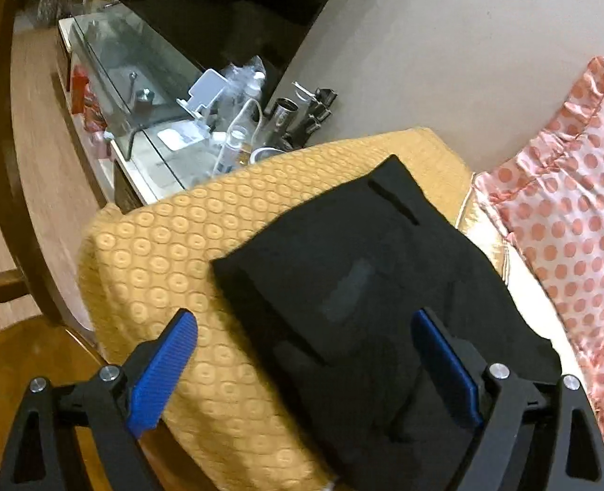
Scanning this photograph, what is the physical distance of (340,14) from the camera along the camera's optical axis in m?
0.517

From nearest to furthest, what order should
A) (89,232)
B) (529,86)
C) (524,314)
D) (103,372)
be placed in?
1. (103,372)
2. (89,232)
3. (524,314)
4. (529,86)

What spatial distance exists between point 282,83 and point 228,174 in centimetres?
62.0

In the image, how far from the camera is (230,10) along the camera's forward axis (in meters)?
0.482

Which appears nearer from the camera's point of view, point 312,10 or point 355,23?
point 312,10

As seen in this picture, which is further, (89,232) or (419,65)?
(419,65)

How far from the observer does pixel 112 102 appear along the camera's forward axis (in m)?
0.579

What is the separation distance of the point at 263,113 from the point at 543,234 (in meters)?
0.596

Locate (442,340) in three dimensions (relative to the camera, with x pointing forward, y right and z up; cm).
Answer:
(8.5, 4.6, -3.2)

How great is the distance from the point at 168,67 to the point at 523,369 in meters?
1.123

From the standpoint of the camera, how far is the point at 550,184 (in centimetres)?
33.6

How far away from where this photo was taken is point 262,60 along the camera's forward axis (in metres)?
0.505

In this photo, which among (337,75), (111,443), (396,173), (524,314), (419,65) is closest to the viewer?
(111,443)

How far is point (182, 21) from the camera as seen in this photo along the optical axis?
22.89 inches

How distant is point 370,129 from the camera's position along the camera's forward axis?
614 millimetres

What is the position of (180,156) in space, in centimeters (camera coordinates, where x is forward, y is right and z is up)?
(54.8, -25.5, 18.3)

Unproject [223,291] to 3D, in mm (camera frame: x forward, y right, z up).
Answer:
(127, -36, -21)

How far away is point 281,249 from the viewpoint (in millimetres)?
134

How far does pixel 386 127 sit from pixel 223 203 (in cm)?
54.4

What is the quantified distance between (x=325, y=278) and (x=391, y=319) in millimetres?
40

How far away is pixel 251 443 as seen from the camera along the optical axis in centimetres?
9.9

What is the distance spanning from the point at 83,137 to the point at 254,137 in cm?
78.6

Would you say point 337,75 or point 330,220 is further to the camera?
point 337,75
